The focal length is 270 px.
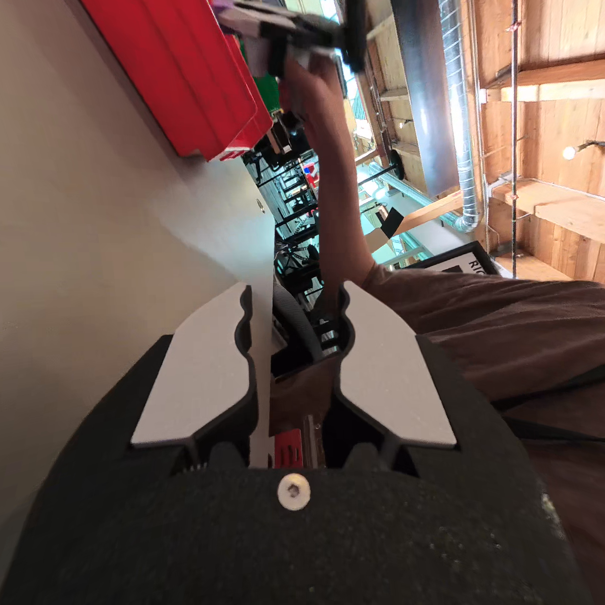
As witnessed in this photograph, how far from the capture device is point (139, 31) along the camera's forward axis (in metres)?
0.25

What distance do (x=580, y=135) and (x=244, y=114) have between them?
415.7cm

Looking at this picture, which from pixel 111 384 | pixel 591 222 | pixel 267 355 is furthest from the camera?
pixel 591 222

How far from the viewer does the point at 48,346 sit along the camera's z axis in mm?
109

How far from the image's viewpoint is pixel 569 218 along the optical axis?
2.91 metres

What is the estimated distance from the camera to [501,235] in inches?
173.16

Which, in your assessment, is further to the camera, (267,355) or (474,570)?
(267,355)

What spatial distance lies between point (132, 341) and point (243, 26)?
1.261ft

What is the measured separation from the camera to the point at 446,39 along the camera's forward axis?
2.89m

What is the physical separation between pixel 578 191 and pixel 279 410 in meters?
4.40

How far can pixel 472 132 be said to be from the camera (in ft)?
11.02

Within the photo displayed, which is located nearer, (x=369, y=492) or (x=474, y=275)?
(x=369, y=492)

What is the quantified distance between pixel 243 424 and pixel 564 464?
0.28m

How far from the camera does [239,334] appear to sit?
9.3 centimetres

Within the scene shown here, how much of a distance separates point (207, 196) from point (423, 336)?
1.067 ft

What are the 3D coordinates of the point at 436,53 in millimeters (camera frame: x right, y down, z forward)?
(1609, -3006, 3320)

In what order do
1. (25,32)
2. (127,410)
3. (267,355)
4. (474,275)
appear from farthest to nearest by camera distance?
(474,275) → (267,355) → (25,32) → (127,410)

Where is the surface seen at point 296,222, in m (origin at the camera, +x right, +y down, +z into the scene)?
(-0.114, -1.428, 4.857)

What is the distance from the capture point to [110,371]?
0.13 meters

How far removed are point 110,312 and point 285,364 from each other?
0.42 meters

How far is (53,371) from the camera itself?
107 mm

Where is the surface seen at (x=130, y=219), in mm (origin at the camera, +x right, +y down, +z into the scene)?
(-121, -58, 187)

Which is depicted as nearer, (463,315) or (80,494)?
(80,494)
